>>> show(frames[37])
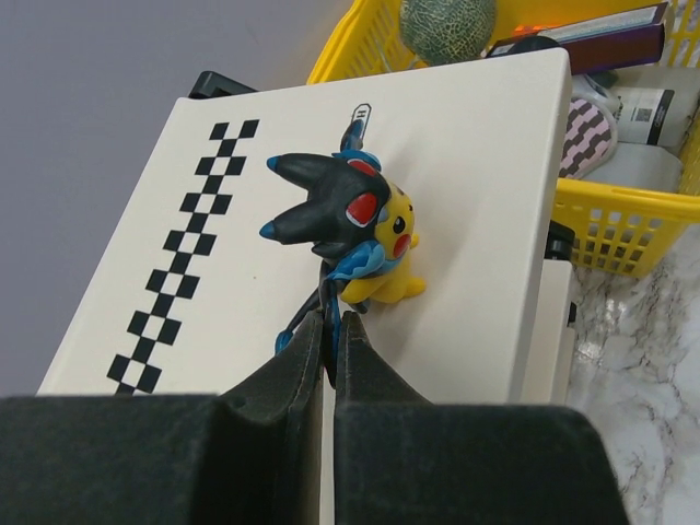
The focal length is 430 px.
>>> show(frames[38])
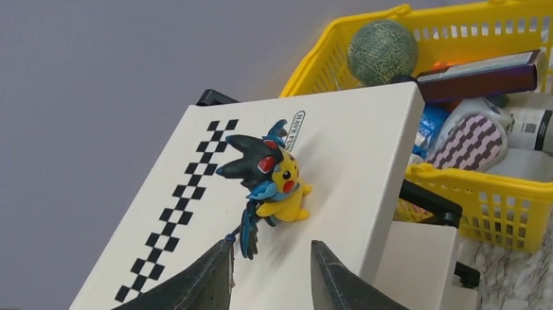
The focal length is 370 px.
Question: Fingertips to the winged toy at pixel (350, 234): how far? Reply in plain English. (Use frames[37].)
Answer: Approximately 3.9 cm.

